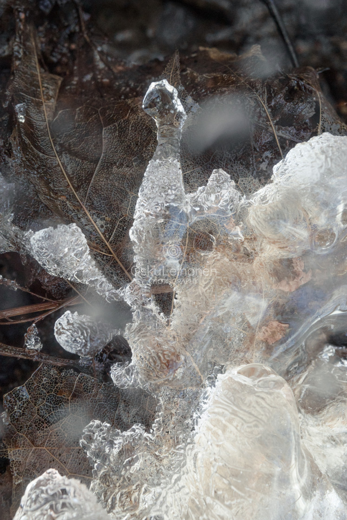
longest extent of the clear ice crystal seen at (69, 258)	25 millimeters.
the clear ice crystal seen at (69, 258) measured width	11 millimeters.
the clear ice crystal seen at (69, 258) depth from viewpoint	92 millimeters.
